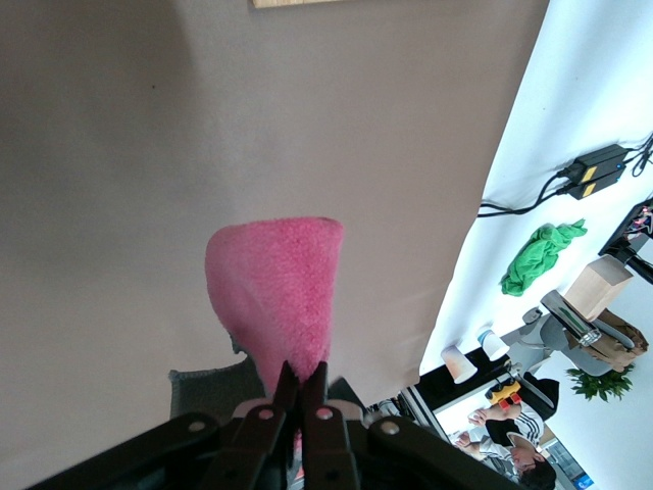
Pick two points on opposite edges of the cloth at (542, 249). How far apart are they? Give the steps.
Real size ≈ 21.1 cm
Edge pixels: (503, 291), (567, 224)
Size in the image = sqrt((567 - 503)^2 + (291 - 224)^2) = 93 px
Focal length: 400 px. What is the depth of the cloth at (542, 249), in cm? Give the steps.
Distance from the camera = focal length * real size / size in the image = 400 * 21.1 / 93 = 90.8 cm
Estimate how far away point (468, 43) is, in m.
0.435
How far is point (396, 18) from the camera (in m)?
0.376
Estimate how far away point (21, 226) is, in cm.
34.9
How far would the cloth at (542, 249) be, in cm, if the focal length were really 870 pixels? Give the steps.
Distance from the camera = focal length * real size / size in the image = 870 * 21.1 / 93 = 197.4 cm
